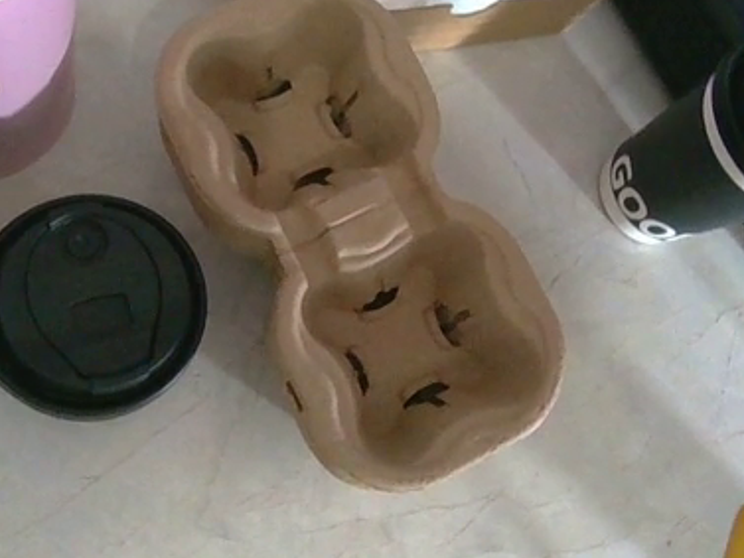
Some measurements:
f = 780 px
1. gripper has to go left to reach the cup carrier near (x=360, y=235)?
No.
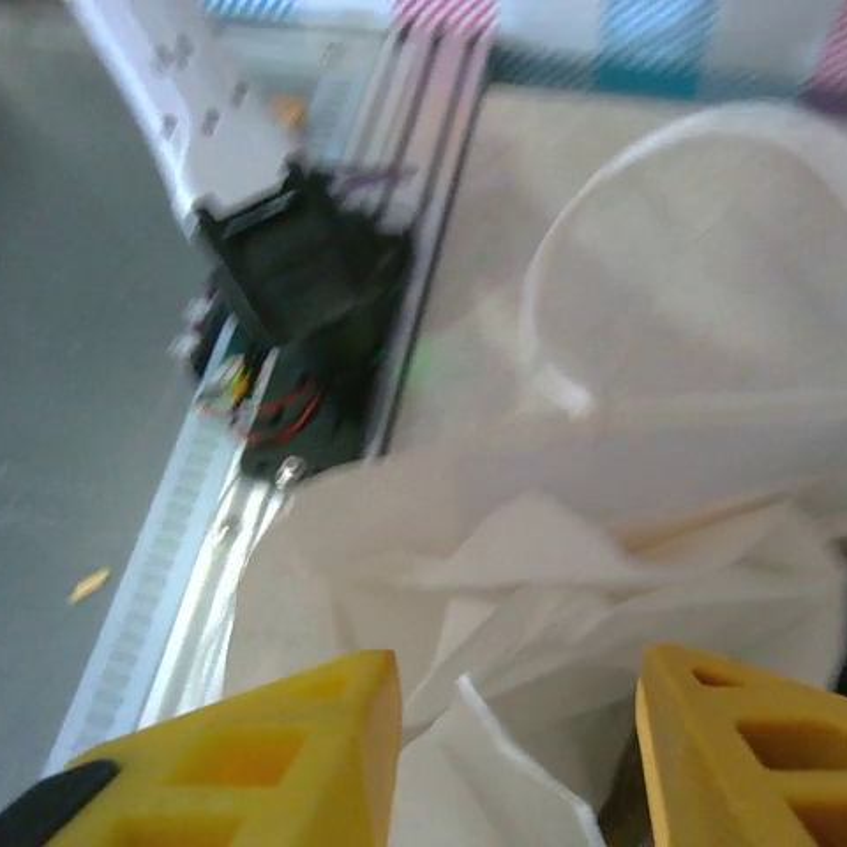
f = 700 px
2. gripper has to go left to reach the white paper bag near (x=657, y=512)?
No.
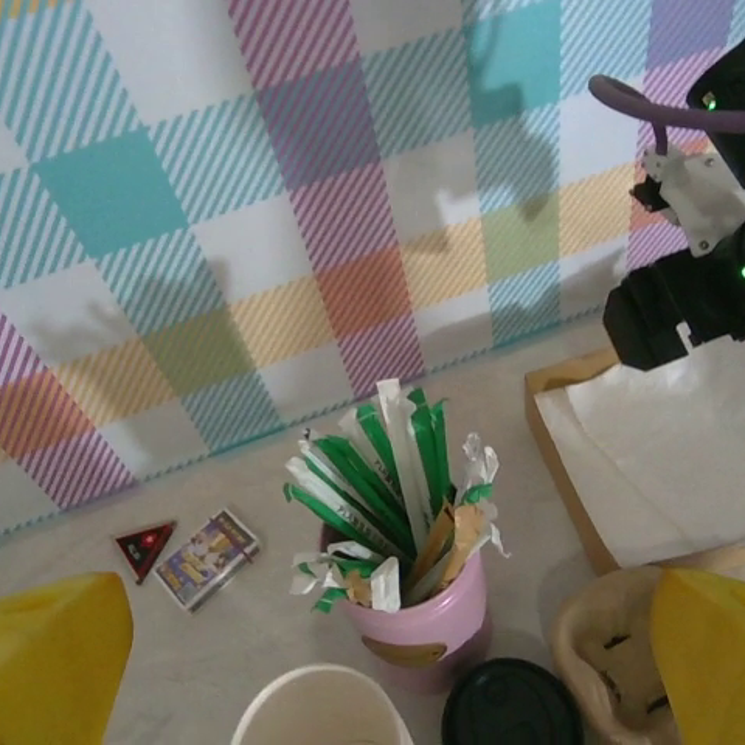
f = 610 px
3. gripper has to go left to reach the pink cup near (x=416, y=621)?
No.
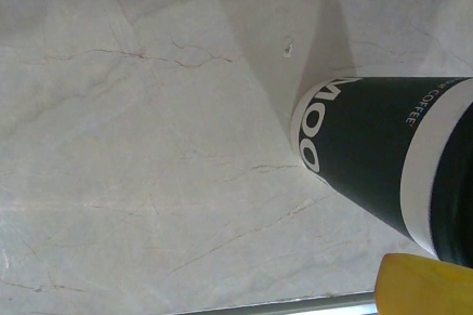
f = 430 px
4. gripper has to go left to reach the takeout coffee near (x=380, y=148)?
No.
